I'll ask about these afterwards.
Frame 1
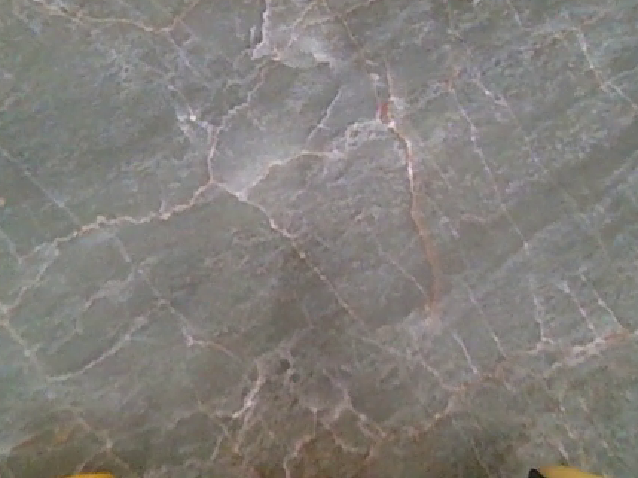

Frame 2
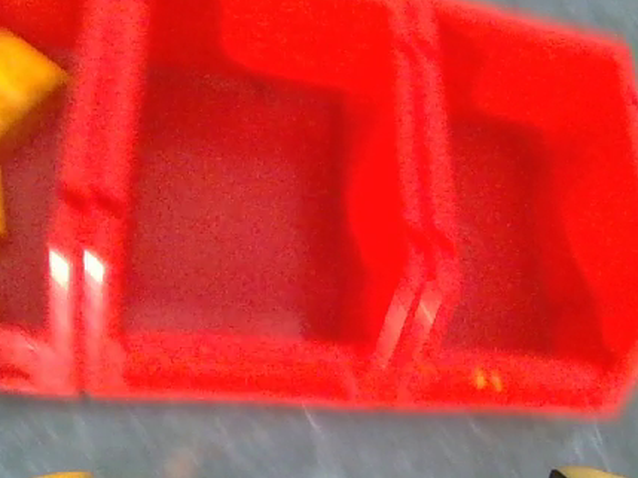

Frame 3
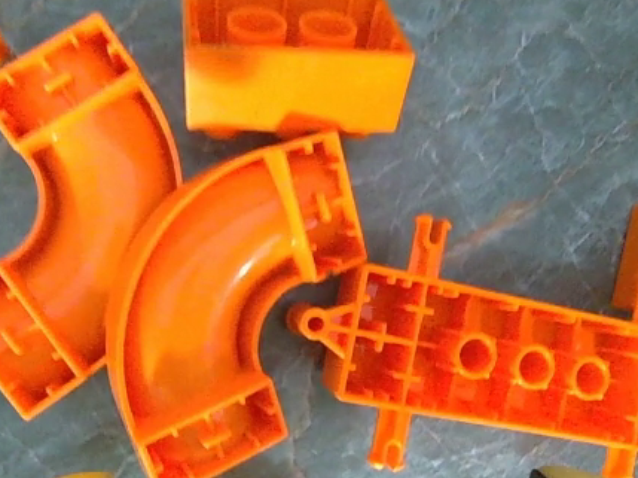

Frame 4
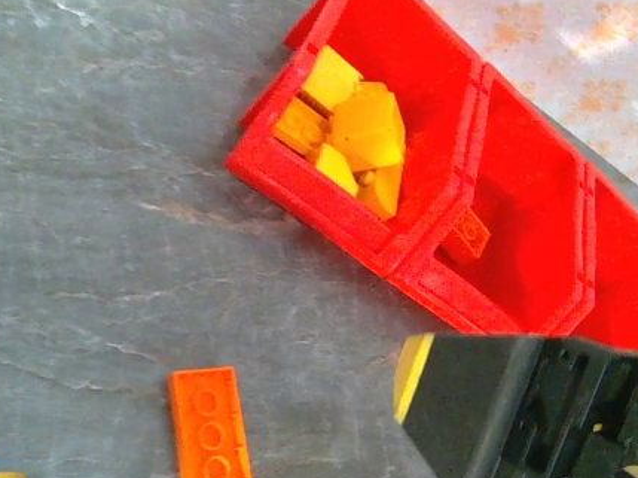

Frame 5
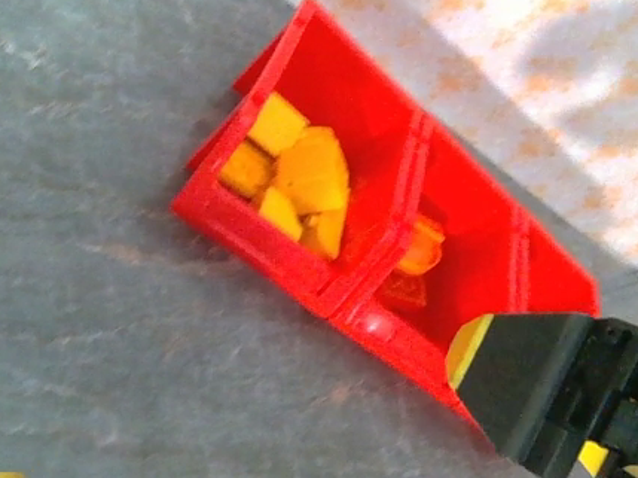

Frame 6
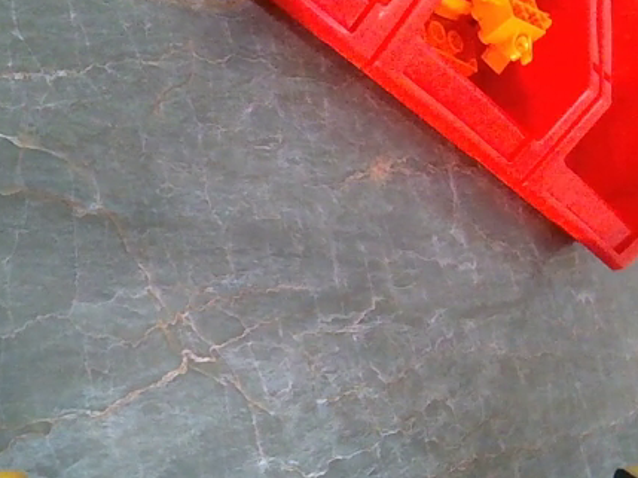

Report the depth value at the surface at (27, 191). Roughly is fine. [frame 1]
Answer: approximately 95 mm
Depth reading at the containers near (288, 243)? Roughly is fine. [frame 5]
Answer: approximately 348 mm
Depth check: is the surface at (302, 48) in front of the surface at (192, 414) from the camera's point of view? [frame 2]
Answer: no
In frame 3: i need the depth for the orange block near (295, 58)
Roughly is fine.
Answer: approximately 121 mm
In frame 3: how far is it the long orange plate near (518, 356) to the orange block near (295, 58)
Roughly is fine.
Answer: approximately 86 mm
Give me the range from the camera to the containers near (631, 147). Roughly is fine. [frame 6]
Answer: approximately 435 mm
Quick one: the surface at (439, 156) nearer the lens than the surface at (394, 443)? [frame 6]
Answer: no
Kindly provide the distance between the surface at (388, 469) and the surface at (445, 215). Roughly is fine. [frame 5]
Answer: approximately 225 mm
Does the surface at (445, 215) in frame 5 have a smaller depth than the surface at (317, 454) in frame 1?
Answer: no
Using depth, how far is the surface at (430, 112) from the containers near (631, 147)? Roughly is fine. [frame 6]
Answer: approximately 209 mm
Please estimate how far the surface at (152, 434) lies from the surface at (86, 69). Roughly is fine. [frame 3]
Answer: approximately 81 mm
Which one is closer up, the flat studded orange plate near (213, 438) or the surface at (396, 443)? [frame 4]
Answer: the flat studded orange plate near (213, 438)
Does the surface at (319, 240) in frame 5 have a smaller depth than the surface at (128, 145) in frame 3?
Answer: no
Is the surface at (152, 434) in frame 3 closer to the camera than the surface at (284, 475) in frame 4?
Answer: yes
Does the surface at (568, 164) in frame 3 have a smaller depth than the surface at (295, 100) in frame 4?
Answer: yes
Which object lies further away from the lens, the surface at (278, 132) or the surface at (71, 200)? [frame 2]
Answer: the surface at (278, 132)
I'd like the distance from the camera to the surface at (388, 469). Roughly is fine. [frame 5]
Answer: approximately 386 mm
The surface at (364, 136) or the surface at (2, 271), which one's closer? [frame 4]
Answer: the surface at (2, 271)
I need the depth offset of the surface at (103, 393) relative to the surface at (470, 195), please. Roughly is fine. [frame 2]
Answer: approximately -122 mm
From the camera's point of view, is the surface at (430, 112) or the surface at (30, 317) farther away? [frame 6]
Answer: the surface at (430, 112)
